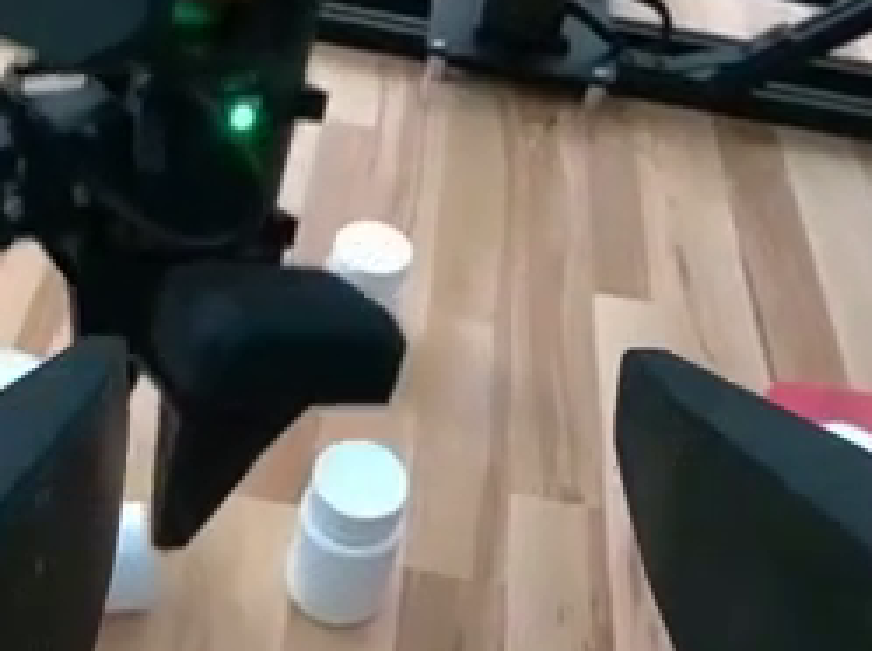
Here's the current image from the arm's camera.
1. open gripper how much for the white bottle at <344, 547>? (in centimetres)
Roughly 3.8 centimetres.
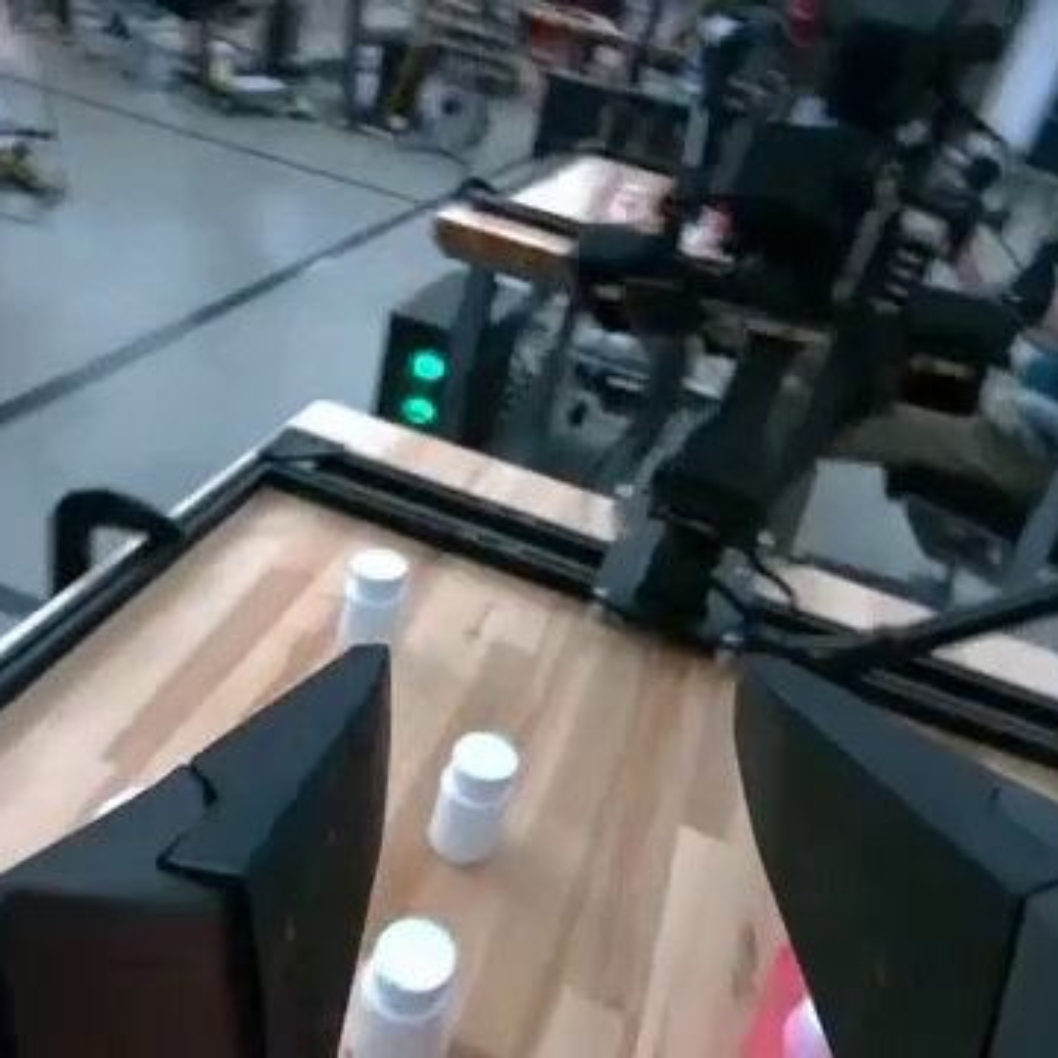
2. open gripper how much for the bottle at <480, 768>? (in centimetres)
Roughly 3.9 centimetres.
